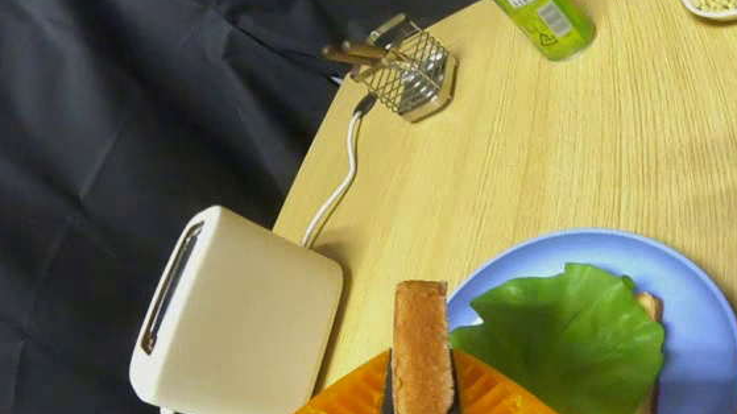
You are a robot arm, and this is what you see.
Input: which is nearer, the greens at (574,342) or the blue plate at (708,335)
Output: the blue plate
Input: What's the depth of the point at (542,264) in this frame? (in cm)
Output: approx. 24.9 cm
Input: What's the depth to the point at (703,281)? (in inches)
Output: approx. 6.0 in
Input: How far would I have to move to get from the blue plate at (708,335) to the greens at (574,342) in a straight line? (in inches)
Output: approx. 2.8 in
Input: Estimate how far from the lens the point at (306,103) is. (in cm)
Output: approx. 110.2 cm
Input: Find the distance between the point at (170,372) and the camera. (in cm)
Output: approx. 30.0 cm
